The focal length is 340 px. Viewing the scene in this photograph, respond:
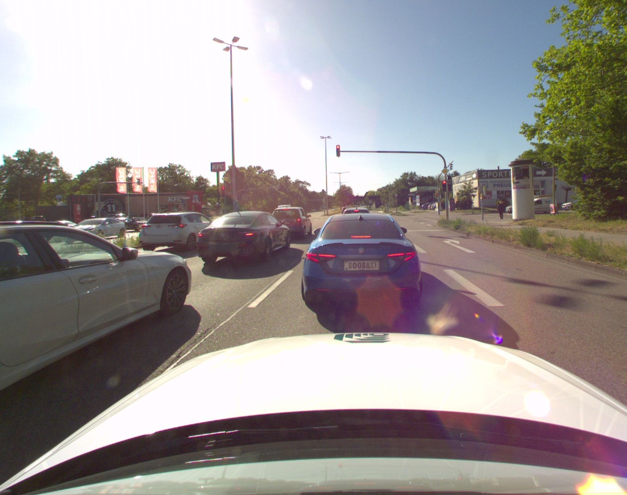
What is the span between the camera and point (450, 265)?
827cm

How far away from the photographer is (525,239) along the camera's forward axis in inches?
415

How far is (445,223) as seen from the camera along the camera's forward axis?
837 inches

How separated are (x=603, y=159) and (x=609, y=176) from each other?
106cm

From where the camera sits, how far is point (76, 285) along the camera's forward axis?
364 cm

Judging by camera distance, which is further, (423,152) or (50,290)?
(423,152)

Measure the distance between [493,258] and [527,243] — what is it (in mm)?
2508

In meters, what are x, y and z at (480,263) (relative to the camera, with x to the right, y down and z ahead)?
(4.49, 0.42, 8.59)

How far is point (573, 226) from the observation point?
542 inches

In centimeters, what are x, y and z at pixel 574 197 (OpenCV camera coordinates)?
(1266, -231, 1456)

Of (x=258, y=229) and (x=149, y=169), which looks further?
(x=149, y=169)

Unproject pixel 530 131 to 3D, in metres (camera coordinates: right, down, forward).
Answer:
(15.87, -8.23, 21.82)

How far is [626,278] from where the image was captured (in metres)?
6.17

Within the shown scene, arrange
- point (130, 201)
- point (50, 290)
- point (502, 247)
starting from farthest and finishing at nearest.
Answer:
point (130, 201) > point (502, 247) > point (50, 290)

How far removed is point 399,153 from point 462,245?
12838 mm

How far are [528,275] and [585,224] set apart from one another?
1024cm

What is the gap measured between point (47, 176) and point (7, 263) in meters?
102

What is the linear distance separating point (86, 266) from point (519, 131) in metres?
27.5

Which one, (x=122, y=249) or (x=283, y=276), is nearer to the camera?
(x=122, y=249)

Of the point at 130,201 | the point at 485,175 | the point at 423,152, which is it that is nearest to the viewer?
the point at 423,152

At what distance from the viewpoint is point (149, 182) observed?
56894 mm

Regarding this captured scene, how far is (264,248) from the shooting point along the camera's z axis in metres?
9.73

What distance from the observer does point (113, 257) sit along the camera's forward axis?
4.33 meters
